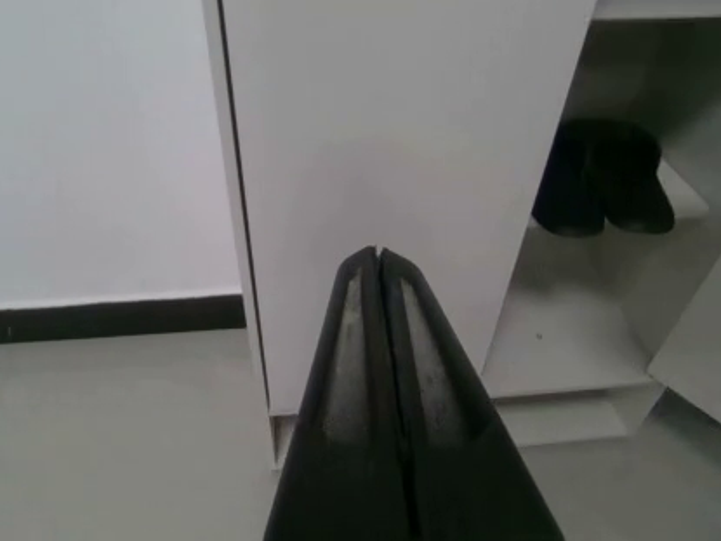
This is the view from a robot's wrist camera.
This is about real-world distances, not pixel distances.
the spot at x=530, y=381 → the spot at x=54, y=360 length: 27 inches
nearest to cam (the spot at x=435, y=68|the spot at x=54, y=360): the spot at x=435, y=68
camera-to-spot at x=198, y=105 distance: 26 inches
